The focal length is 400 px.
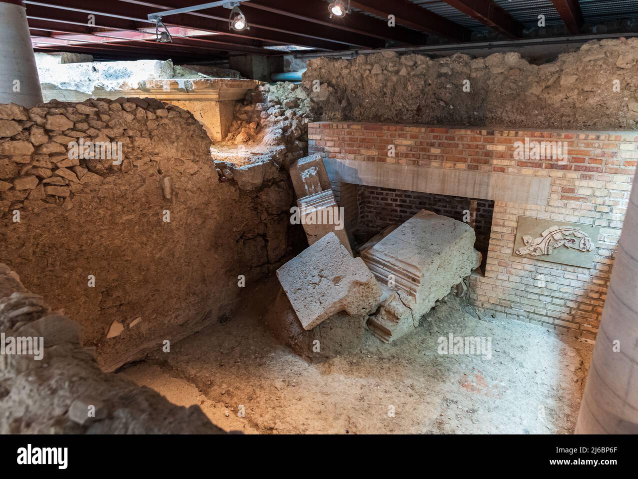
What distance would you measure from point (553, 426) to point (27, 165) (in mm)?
5600

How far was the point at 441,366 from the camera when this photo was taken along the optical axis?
455cm

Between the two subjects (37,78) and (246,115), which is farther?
(246,115)

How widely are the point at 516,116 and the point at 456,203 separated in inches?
78.4

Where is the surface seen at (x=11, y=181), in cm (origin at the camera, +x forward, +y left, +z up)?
(372, 289, 54)

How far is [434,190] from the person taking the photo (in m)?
5.53

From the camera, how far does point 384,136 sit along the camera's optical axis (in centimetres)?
577

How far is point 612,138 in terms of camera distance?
14.4ft

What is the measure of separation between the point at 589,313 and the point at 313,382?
3529mm

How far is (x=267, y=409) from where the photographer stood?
392 centimetres

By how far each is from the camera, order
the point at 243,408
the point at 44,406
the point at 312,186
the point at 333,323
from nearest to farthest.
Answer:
1. the point at 44,406
2. the point at 243,408
3. the point at 333,323
4. the point at 312,186

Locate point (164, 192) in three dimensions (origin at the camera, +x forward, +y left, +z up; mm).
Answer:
(4834, 1888, 567)

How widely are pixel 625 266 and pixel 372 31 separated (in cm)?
479

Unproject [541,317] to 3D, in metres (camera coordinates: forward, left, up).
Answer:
(5.25, -2.93, -1.02)

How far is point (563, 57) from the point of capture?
4981mm

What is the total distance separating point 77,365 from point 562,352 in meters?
5.10

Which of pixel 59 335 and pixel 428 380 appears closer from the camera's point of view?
pixel 59 335

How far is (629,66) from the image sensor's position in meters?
4.64

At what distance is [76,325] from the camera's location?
2130mm

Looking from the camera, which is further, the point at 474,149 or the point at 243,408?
the point at 474,149

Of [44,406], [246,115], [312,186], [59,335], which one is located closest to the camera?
[44,406]

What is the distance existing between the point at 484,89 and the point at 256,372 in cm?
485

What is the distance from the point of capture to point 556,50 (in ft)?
18.8
